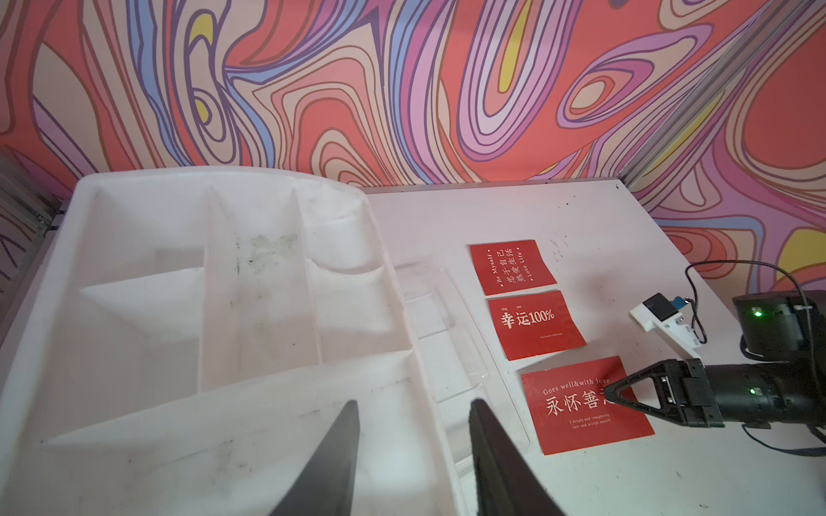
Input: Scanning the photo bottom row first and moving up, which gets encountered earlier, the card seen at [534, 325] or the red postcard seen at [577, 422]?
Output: the red postcard
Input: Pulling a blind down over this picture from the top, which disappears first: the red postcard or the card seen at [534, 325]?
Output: the card
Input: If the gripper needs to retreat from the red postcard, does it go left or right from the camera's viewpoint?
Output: left
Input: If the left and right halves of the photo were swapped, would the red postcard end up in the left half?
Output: yes
